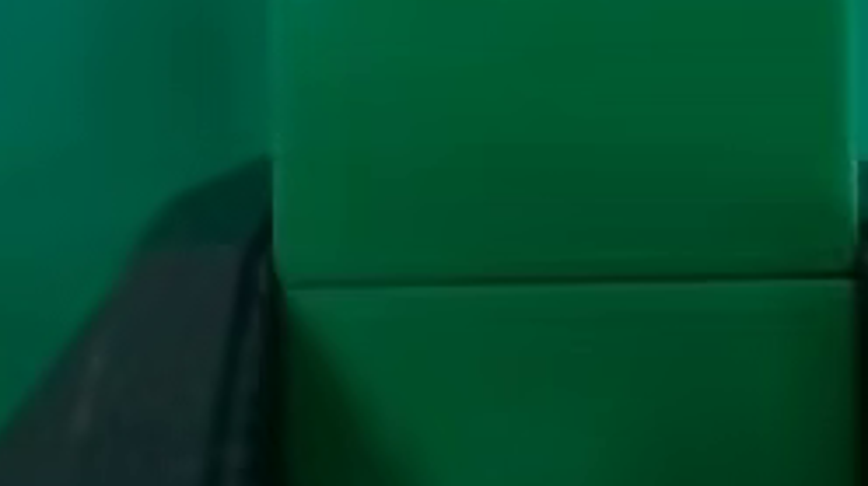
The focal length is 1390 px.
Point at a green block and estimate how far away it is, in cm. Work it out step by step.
Position in the image: (572, 103)
Edge pixels: (279, 109), (850, 99)
Size in pixels = √((850 − 279)² + (109 − 99)²) = 571 px
True size ≈ 3.2 cm
Distance = focal length × true size ÷ size in pixels = 1390 × 3.2 ÷ 571 = 7.8 cm
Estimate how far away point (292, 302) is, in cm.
7.7
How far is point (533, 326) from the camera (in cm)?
7.7
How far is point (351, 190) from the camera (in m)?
0.078
